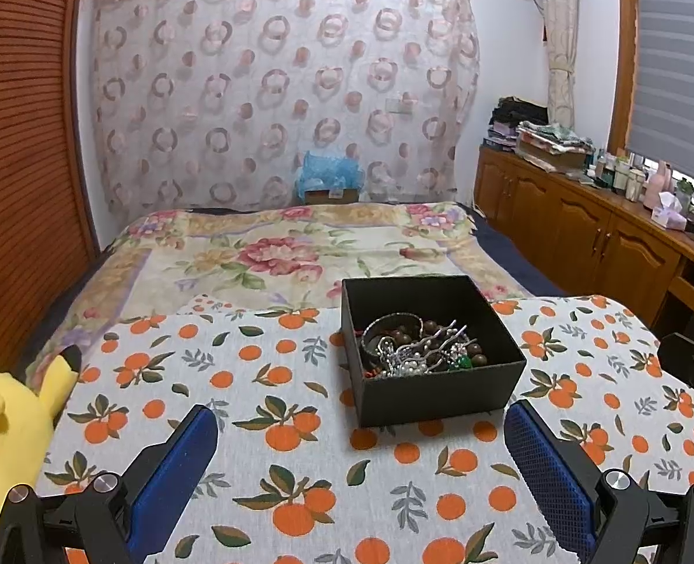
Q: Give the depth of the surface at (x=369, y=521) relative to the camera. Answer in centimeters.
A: 19.3cm
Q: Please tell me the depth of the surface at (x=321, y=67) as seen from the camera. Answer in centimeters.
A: 177.1cm
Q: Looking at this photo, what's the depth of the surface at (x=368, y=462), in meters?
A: 0.233m
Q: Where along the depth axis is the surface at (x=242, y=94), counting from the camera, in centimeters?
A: 175.5cm
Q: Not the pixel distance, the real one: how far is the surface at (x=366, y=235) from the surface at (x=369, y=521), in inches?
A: 45.1in
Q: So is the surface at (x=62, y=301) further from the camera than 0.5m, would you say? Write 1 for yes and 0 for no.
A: 1
